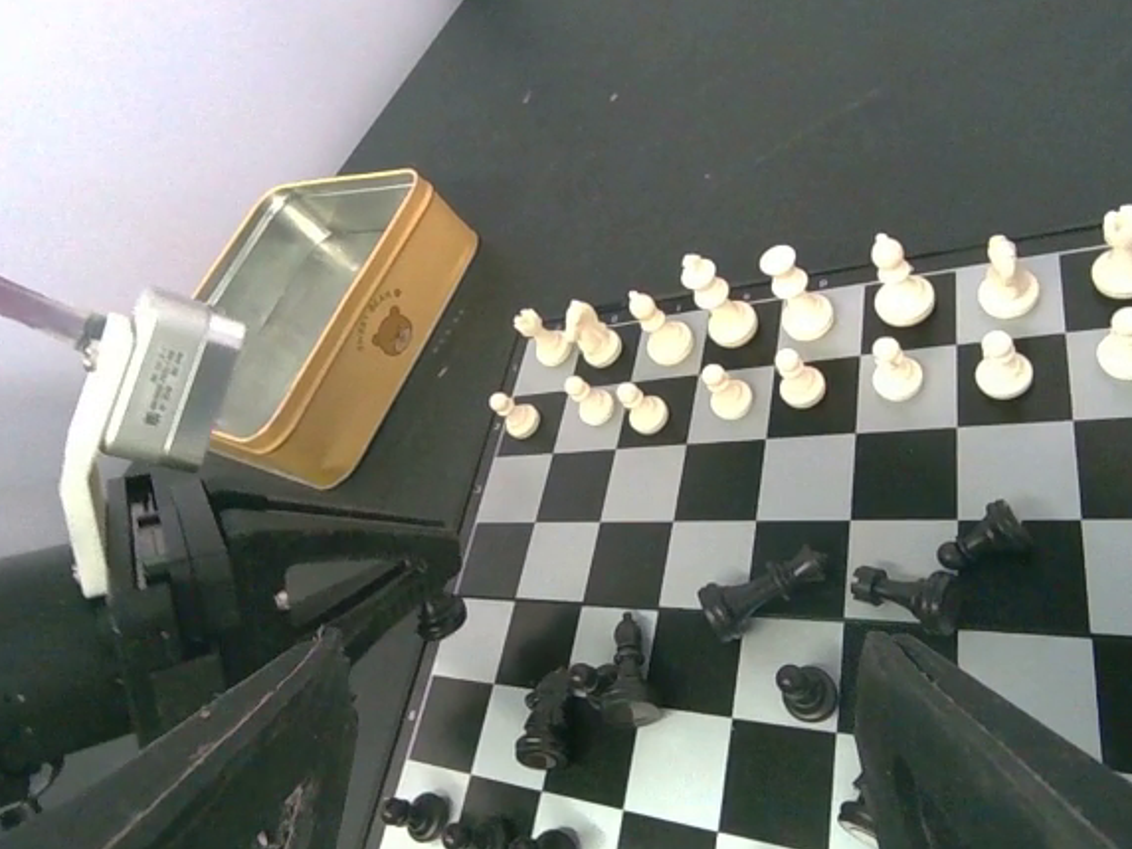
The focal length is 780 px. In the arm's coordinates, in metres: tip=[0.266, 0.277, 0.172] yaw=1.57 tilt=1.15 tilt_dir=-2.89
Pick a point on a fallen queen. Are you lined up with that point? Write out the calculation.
Fallen queen: pixel (758, 594)
Where the gripper would land if lowered vertically: (883, 834)
Gap right in the picture ≈ -0.021 m
Gap up in the picture ≈ 0.066 m
Picture right, in the arm's axes = (cos(yaw), sin(yaw)) = (cos(1.57), sin(1.57)) = (0.001, 1.000)
Picture up, in the arm's axes = (-sin(yaw), cos(yaw)) = (-1.000, 0.001)
Move = gap right × picture right + gap up × picture up = -0.021 × (0.001, 1.000) + 0.066 × (-1.000, 0.001) = (-0.066, -0.021) m
Goal = tip + move = (0.266, 0.277) + (-0.066, -0.021) = (0.200, 0.256) m
Distance to move = √((-0.066)² + (-0.021)²) = 0.069 m
Lined up (within 0.02 m)? 0.069 ≥ 0.02, so no
